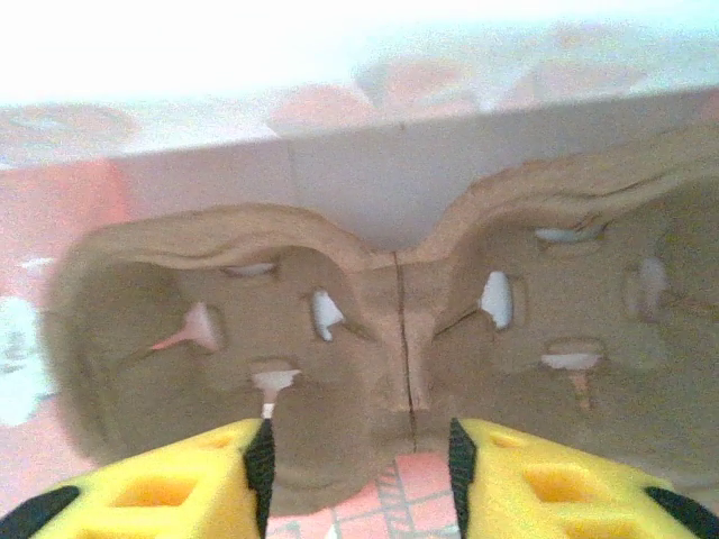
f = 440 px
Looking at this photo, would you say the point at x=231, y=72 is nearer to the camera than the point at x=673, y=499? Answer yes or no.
No
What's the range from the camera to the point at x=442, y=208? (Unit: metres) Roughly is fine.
0.16m
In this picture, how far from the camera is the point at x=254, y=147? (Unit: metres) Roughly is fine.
0.16m
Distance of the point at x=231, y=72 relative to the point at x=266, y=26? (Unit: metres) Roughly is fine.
0.02m
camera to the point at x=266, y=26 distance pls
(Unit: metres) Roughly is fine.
0.14m
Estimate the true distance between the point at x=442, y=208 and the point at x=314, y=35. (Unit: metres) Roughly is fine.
0.07m
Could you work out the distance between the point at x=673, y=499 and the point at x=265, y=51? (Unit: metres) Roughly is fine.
0.16m
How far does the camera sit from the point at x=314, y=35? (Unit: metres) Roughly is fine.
0.14m
